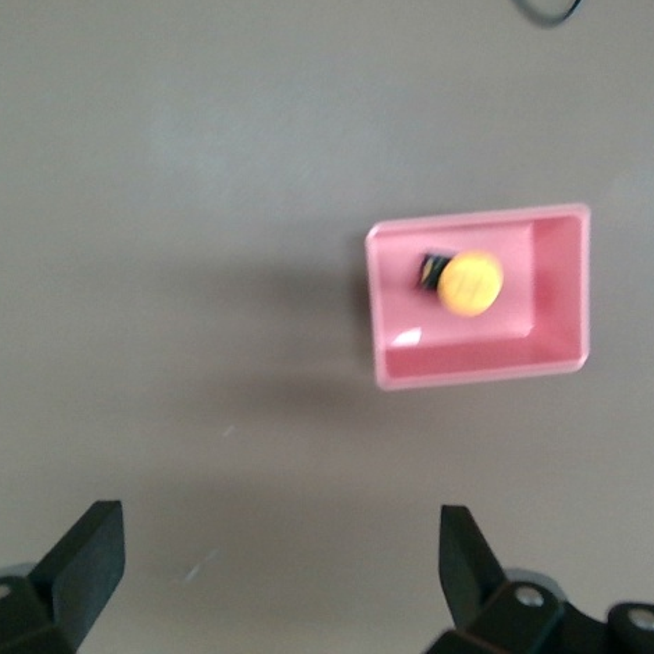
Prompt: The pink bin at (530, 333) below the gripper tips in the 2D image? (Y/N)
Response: N.

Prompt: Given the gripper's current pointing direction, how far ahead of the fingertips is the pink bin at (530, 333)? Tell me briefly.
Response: Roughly 26.9 cm.

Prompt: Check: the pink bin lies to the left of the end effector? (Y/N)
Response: N

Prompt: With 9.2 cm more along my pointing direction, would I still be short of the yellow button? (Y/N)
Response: Y

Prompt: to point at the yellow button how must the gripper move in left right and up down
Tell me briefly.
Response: 10.8 cm to the right and 6.6 cm up.

